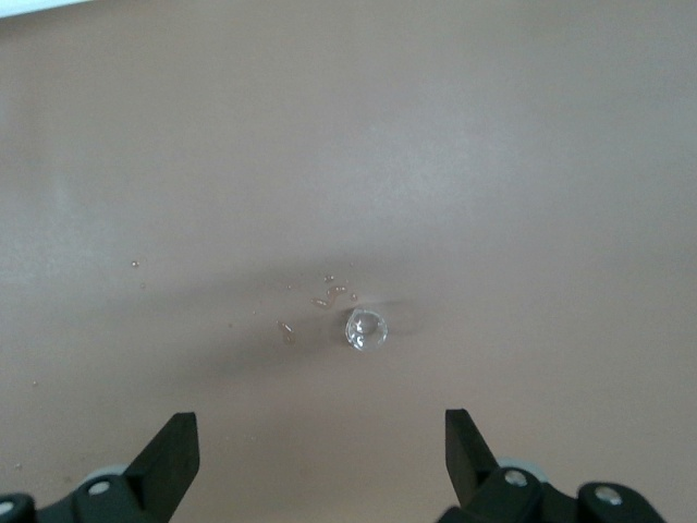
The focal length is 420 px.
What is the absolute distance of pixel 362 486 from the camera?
1.993ft

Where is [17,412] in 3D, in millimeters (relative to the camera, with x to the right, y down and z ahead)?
(-478, 214, 600)

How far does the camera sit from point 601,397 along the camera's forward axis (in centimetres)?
59.2

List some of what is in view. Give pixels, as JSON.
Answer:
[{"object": "small clear glass", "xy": [366, 329]}]

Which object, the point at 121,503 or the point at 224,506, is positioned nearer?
the point at 121,503

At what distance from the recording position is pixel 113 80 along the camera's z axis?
21.53 inches

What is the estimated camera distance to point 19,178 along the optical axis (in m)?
0.563

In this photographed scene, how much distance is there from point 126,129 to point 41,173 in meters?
0.132

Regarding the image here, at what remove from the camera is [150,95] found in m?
0.549

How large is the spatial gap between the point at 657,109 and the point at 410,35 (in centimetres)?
33.7

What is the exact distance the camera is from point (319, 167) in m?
0.557

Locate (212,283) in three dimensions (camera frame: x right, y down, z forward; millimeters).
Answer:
(-189, 28, 575)

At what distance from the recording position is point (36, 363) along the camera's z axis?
591mm

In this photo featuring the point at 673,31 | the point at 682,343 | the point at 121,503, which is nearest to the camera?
the point at 121,503

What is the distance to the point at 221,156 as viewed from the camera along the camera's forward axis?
0.556 metres

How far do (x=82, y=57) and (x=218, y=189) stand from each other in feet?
0.799

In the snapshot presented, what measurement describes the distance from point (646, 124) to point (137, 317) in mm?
731

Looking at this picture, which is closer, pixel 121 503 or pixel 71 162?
pixel 121 503
